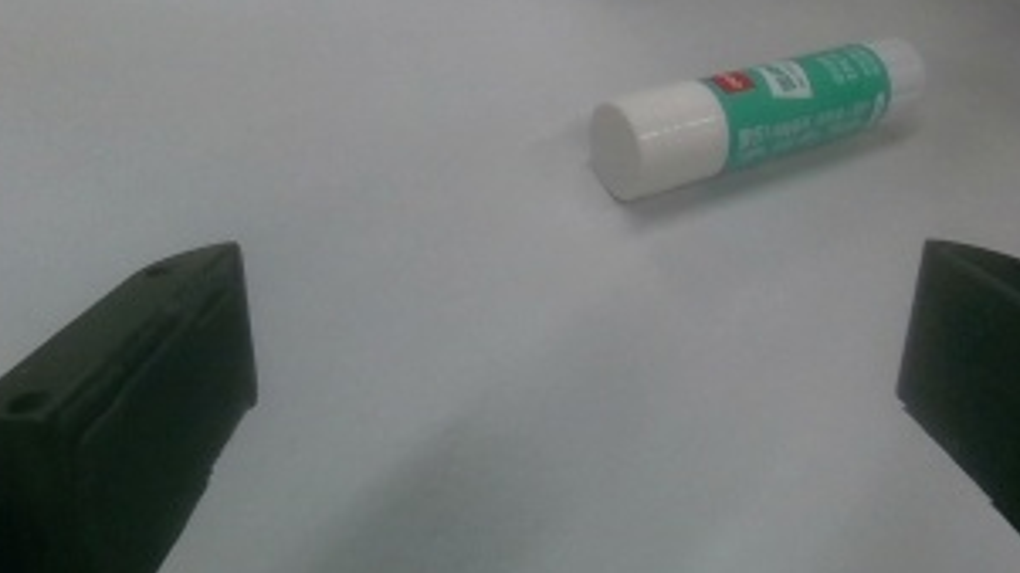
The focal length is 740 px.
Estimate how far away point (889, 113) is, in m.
0.21
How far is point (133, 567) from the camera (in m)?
0.06
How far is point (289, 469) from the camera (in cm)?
14.0
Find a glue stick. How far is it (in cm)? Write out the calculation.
Pixel: (682, 133)
Opposite edges: (746, 68), (768, 157)
Size in the image = √((768 − 746)² + (157 − 68)²) = 92 px
True size ≈ 2.4 cm
Distance from the camera = focal length × true size ÷ size in the image = 740 × 2.4 ÷ 92 = 19.3 cm
